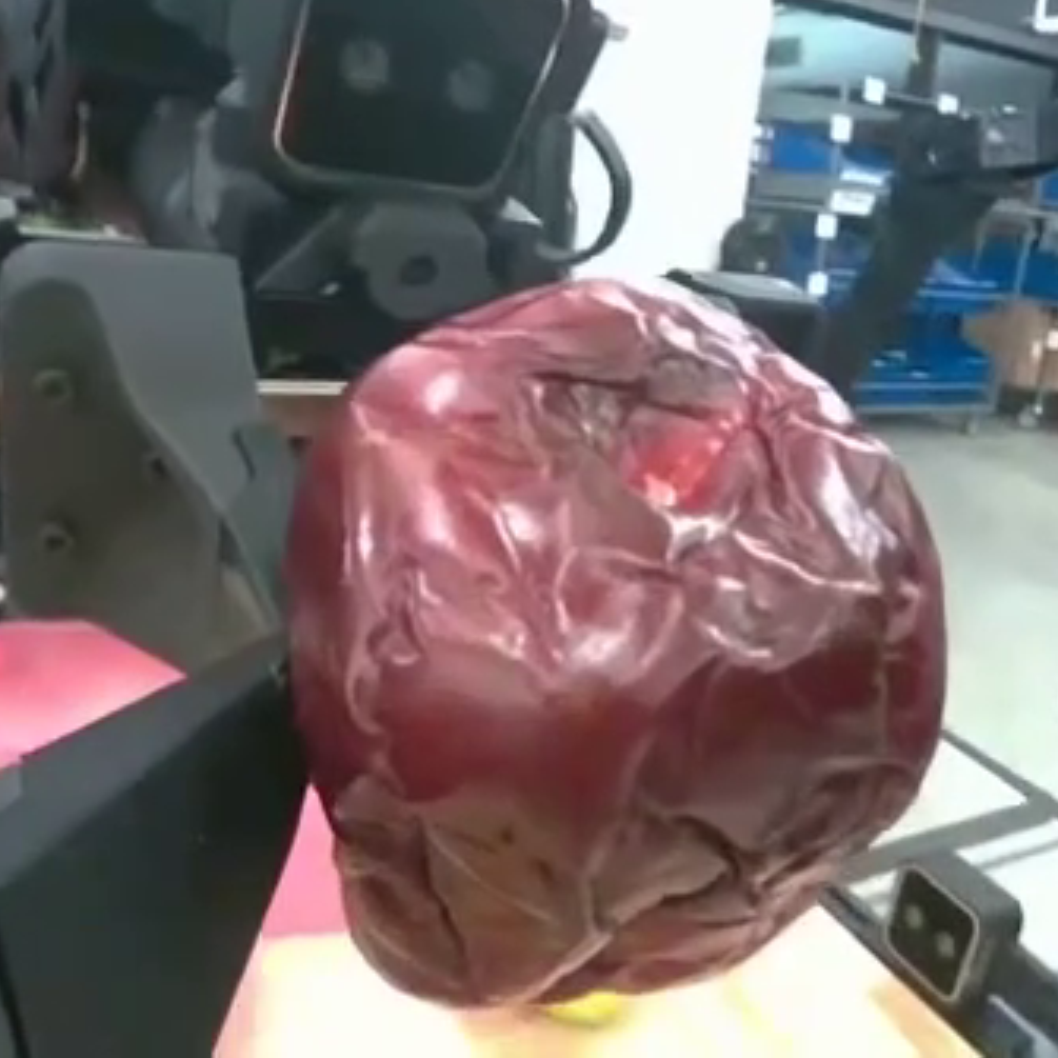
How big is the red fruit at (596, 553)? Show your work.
Physical size ≈ 6.6 cm
Endpoints: (533, 295), (700, 973)
Size in pixels = √((700 − 533)² + (973 − 295)²) = 698 px
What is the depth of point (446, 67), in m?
0.162
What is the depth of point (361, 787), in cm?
8.4
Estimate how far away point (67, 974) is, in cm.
6.5
